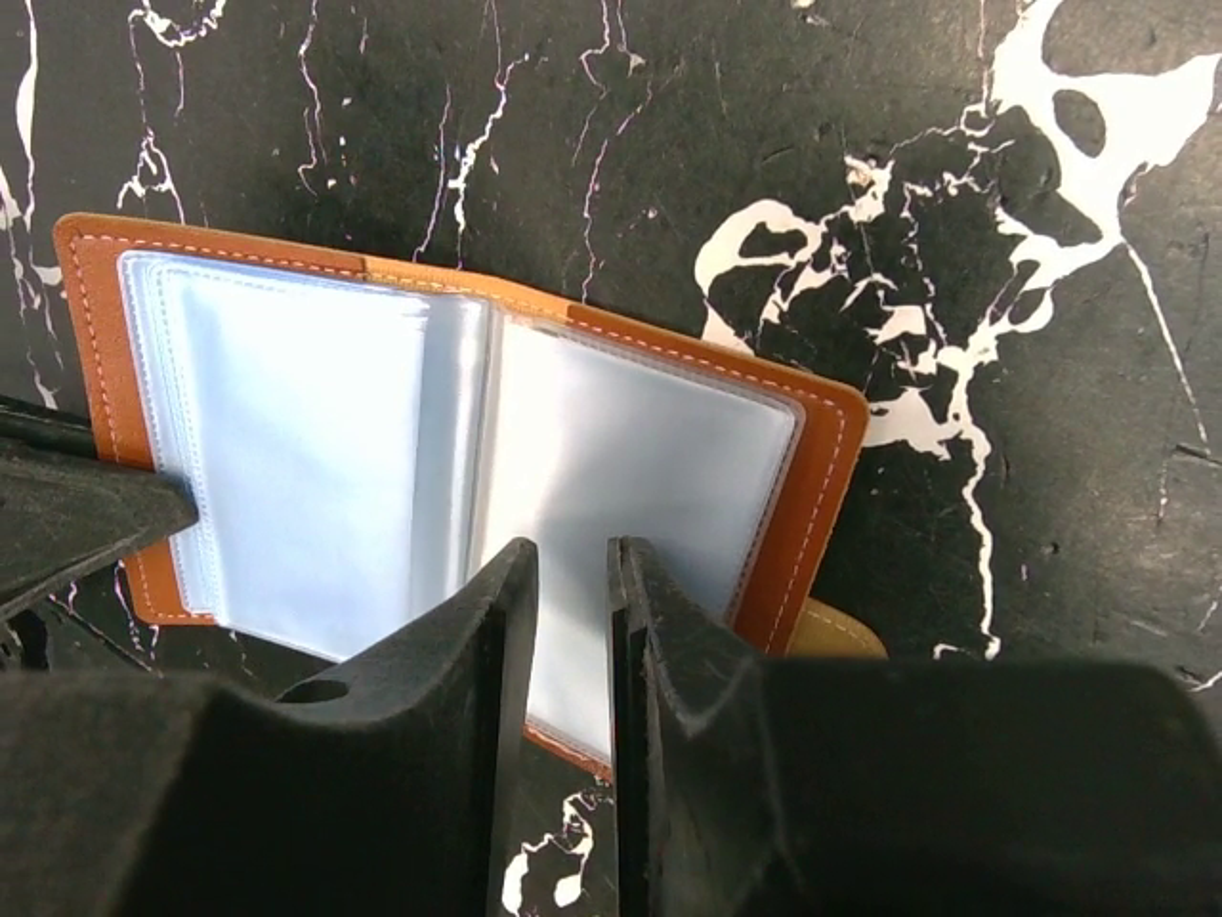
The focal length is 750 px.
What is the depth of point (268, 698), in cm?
23.2
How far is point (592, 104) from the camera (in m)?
0.13
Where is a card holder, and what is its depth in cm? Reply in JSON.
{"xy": [384, 419], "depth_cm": 15.3}
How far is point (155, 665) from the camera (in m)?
0.26
